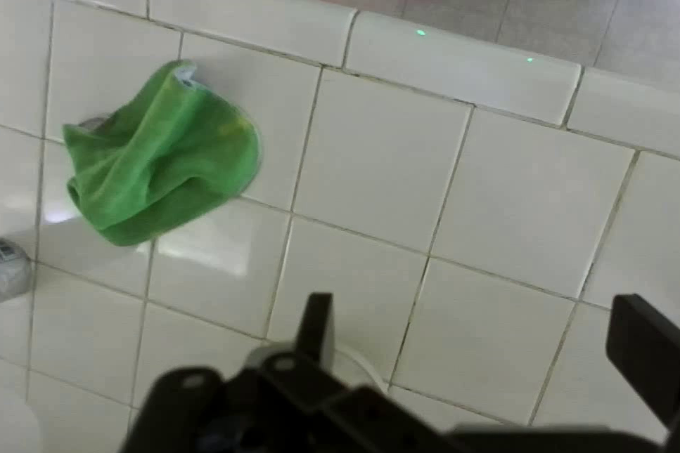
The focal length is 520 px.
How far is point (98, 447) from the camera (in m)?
0.501
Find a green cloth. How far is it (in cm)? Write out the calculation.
Location: (161, 158)
Edges: (76, 206), (238, 107)
Span in pixels = √((238 − 76)² + (206 − 107)²) = 190 px
True span ≈ 14.4 cm
Distance from the camera = focal length × true span ÷ span in pixels = 520 × 14.4 ÷ 190 = 39.4 cm
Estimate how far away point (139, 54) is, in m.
0.399
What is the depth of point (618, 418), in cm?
38.7
